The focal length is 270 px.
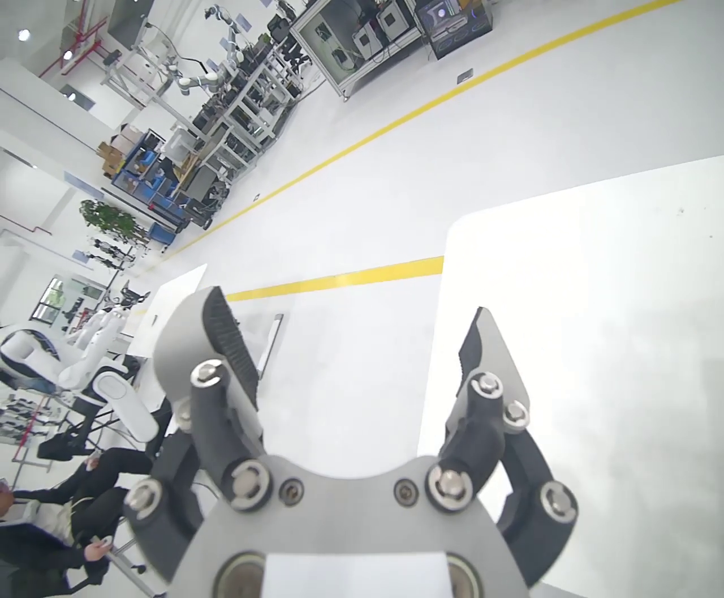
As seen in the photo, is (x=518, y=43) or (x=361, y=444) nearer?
(x=361, y=444)

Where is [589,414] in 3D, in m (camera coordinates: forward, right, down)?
(0.326, 0.301, 0.145)

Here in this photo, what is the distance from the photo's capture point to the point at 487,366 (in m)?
0.10

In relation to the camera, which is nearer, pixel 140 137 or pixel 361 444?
pixel 361 444

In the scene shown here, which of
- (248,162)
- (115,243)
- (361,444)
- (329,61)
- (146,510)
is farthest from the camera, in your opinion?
(115,243)

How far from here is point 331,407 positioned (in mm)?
1344

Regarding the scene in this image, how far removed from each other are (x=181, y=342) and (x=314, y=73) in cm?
567.4

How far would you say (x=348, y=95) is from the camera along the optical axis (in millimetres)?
3013

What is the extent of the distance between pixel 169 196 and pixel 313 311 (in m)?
4.65

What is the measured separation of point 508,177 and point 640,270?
1.12 metres

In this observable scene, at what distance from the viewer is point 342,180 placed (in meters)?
2.27

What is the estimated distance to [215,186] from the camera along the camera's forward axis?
465.0 centimetres

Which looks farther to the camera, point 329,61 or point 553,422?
point 329,61

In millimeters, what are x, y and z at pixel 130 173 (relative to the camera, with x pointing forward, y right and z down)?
(4516, -3909, -2230)

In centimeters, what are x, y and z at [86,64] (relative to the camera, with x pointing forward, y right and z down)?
(425.4, -483.0, -428.5)

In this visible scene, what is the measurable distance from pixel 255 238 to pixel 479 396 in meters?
3.14

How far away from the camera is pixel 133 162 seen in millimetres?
4547

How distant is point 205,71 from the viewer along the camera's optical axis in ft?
12.80

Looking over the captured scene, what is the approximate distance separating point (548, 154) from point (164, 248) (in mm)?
6649

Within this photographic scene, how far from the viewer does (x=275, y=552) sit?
49 millimetres

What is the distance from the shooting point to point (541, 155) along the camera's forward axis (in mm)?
1206

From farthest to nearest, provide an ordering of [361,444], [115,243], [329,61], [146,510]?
[115,243], [329,61], [361,444], [146,510]

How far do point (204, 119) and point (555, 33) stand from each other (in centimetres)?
485.0
